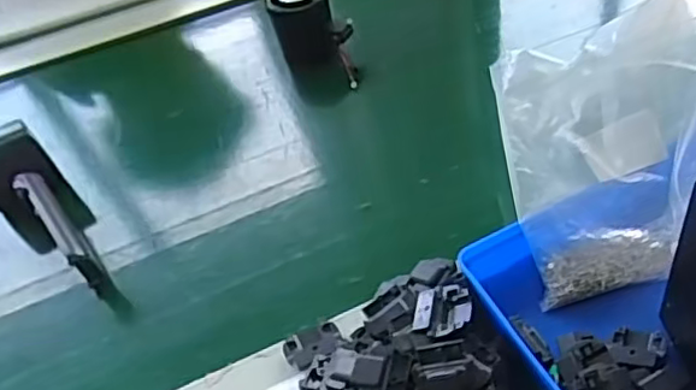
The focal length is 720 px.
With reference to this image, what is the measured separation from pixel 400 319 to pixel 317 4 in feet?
1.104

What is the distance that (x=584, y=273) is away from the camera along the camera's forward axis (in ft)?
1.509

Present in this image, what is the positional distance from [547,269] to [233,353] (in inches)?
8.78

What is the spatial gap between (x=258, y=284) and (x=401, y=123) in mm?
279

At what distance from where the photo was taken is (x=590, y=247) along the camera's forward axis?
0.466 meters

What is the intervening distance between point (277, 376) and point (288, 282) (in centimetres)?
8.5

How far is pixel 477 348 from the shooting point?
439mm

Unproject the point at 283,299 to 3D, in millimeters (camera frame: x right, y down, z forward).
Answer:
(-43, 77, 539)

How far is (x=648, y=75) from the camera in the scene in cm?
51.0

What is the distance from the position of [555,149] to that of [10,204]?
1.389ft

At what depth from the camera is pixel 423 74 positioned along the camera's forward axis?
79.4 centimetres

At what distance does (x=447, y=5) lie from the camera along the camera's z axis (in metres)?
0.813

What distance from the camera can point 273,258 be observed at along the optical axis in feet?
1.855

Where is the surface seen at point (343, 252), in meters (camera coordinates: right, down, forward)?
(0.000, 0.044, 0.556)

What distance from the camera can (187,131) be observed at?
1368 mm

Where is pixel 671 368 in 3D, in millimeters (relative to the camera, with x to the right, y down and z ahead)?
(201, 107, 412)

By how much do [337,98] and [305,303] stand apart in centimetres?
24.1

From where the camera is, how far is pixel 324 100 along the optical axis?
70.6 centimetres
